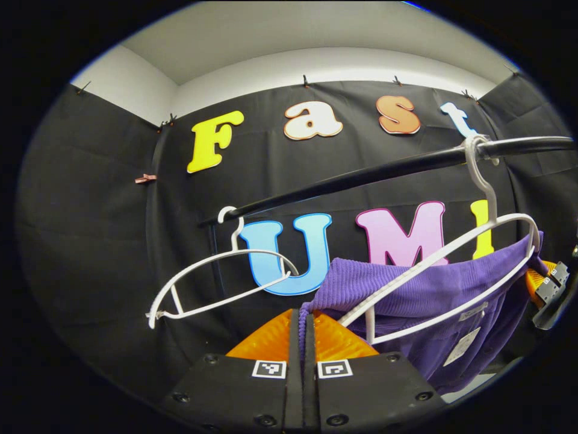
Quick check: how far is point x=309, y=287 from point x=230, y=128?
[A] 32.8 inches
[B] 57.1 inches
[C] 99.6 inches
[A]
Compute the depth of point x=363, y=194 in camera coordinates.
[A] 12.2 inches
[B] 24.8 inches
[B]
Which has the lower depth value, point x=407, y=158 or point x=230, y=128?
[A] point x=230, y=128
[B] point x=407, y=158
[B]
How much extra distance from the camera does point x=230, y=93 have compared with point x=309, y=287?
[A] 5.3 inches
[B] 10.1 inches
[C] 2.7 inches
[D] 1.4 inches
[B]
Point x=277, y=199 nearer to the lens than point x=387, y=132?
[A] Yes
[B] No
[A]
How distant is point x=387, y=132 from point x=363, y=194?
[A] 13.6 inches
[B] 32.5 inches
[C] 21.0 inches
[A]
